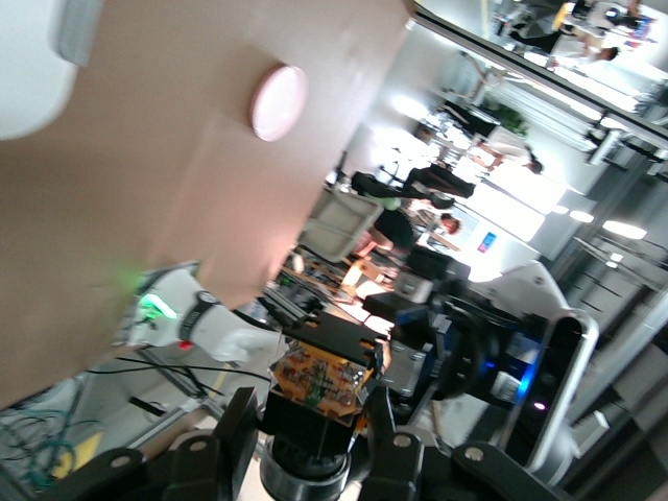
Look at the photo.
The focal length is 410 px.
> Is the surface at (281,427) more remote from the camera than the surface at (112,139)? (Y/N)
N
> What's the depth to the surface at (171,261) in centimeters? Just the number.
98.2
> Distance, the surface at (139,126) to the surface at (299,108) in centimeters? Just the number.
48.2
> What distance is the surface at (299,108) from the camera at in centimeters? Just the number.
105.6
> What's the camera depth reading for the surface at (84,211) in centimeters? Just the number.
67.1
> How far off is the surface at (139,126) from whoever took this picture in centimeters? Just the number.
66.9
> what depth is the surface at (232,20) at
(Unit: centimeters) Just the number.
70.8
